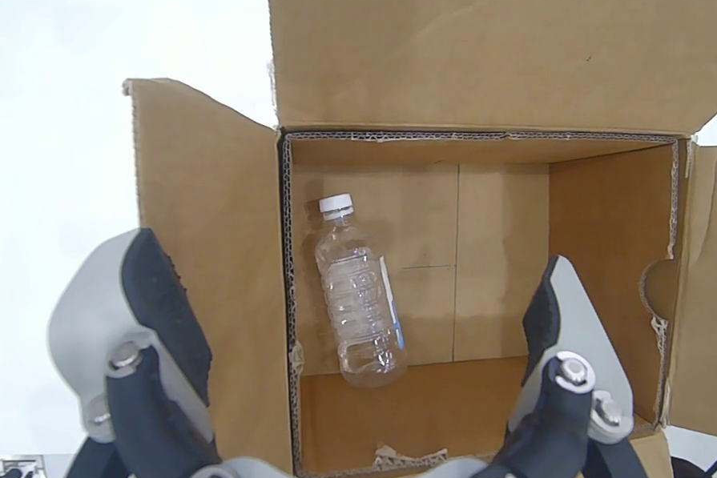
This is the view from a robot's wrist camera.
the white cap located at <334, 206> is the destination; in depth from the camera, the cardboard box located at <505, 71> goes farther
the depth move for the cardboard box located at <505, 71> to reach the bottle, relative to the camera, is farther
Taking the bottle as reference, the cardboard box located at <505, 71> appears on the right side in the photo.
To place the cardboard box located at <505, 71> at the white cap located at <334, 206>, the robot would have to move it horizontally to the left in the image.
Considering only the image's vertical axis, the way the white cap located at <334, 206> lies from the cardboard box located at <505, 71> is down.
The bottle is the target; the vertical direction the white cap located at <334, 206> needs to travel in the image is down.
